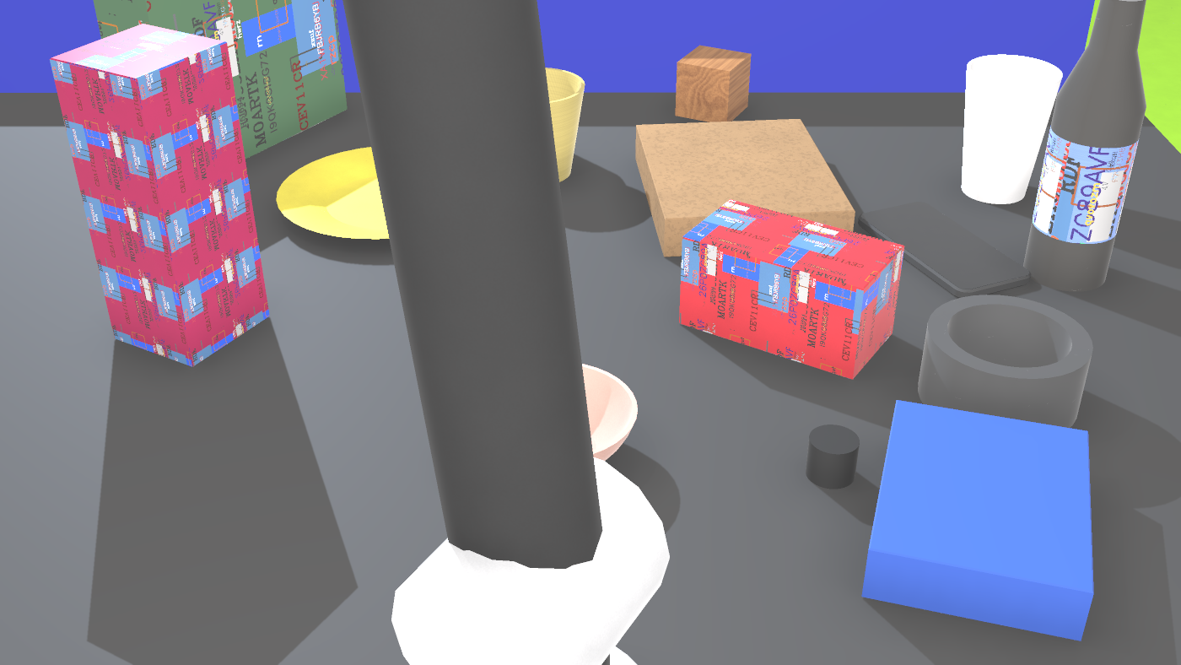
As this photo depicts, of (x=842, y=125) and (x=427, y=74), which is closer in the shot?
(x=427, y=74)

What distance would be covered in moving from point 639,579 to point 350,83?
3.435ft

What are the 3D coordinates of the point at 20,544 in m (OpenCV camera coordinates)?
(-0.318, 0.119, 0.719)

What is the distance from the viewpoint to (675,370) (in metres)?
0.867

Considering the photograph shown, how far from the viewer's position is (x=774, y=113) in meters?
1.253

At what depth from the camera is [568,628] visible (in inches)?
19.19

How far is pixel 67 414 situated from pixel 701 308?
0.425 metres

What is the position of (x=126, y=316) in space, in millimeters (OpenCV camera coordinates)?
(-318, -11, 883)

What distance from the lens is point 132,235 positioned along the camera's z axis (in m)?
0.837

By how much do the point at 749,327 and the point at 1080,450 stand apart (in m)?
0.238

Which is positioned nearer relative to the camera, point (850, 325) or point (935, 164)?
point (850, 325)

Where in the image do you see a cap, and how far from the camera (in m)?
[832,456], 0.747 m

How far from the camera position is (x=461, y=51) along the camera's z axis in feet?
1.304

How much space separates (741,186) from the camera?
1.033 metres

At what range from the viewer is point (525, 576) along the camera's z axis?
0.488 metres

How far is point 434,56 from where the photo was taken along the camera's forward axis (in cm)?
39.7

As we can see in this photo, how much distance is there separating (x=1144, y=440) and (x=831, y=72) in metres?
0.746

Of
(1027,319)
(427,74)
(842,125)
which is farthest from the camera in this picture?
(842,125)
